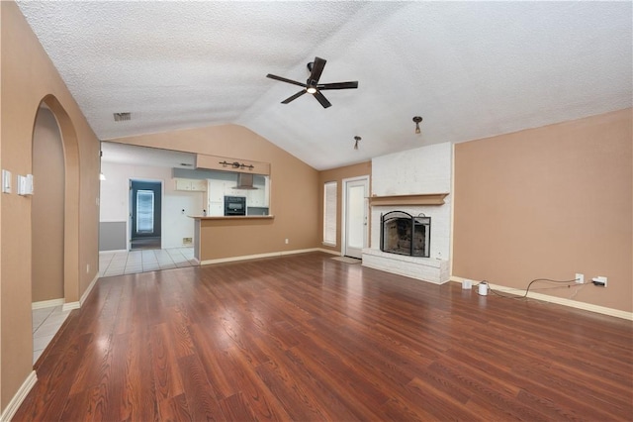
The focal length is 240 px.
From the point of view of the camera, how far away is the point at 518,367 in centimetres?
192

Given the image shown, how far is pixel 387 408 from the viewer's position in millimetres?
1496

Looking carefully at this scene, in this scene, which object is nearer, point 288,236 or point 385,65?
point 385,65

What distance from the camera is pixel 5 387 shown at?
4.47ft

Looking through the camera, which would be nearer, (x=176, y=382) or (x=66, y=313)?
(x=176, y=382)

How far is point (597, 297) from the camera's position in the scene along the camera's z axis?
2.98 meters

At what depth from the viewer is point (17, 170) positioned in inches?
59.5

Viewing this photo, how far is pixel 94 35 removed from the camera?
184 cm

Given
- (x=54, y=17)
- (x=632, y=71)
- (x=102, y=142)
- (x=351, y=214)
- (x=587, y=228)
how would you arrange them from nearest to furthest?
(x=54, y=17) < (x=632, y=71) < (x=587, y=228) < (x=102, y=142) < (x=351, y=214)

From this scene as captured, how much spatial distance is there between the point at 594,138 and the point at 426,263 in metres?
2.67

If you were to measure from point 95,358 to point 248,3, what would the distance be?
304 centimetres

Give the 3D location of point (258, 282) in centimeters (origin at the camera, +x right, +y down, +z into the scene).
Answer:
(-96, 119, 405)

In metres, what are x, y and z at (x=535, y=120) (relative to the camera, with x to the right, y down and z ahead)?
(2.97, -1.23, 3.30)

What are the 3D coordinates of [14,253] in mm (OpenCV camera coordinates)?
(-1824, 254, 1470)

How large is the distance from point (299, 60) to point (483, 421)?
3.60 metres

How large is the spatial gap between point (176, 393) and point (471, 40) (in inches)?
152

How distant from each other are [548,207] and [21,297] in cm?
541

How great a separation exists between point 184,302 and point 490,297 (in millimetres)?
4213

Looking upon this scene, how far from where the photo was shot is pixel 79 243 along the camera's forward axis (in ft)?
9.67

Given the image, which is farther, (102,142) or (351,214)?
(351,214)

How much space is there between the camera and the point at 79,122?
2.98 m

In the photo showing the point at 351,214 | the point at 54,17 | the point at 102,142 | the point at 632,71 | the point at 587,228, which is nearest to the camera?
the point at 54,17

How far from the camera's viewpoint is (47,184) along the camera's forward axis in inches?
115
